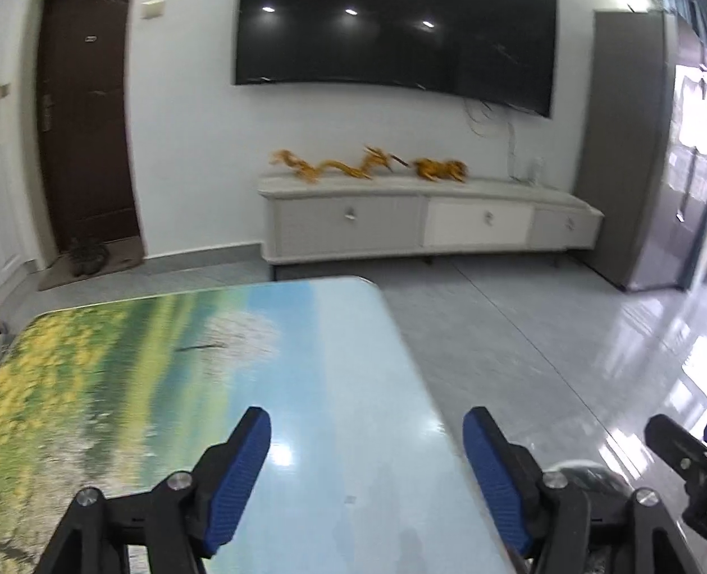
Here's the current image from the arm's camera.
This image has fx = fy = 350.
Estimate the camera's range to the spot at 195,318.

0.402 m

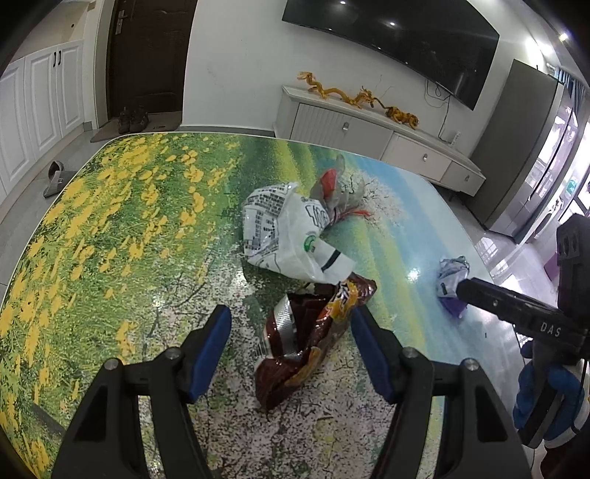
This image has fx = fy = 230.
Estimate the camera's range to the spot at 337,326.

0.117 m

